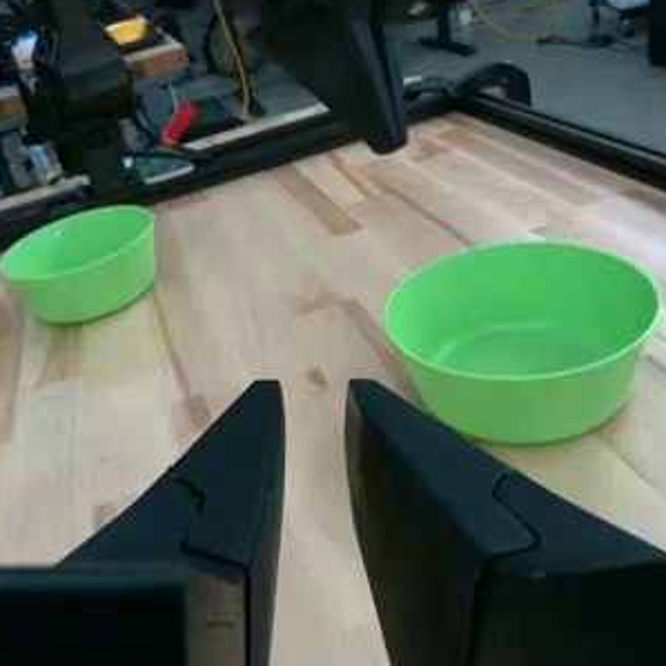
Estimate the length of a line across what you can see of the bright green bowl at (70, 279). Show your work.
Real span: about 10.2 cm
Edge pixels: (13, 284), (155, 248)
Apparent span = sqrt((155 - 13)^2 + (284 - 248)^2) = 146 px
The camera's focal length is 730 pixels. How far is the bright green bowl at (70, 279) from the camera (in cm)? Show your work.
Depth = focal length * real span / apparent span = 730 * 10.2 / 146 = 51.0 cm
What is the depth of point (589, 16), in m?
4.086
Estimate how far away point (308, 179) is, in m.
0.675
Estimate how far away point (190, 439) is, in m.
0.375
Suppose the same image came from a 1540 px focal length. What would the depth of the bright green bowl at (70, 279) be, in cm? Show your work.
Depth = focal length * real span / apparent span = 1540 * 10.2 / 146 = 107.6 cm
